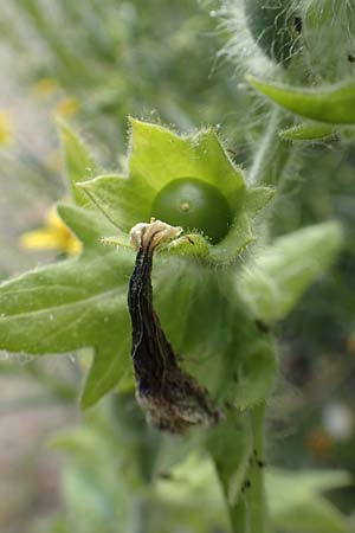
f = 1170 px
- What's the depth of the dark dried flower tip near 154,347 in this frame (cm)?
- Approx. 12.3 cm.
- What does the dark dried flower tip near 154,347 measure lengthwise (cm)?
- Approx. 2.3 cm.
